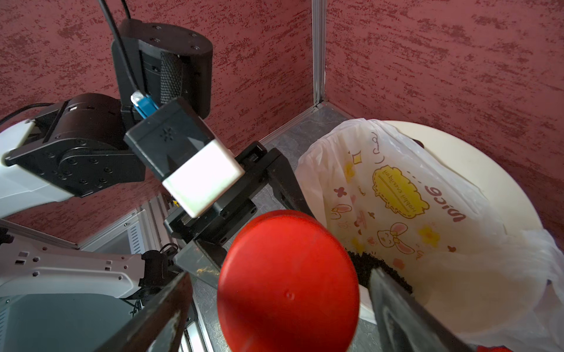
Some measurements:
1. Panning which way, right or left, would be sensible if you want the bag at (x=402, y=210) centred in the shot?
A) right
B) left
A
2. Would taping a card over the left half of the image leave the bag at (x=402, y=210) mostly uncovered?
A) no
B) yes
B
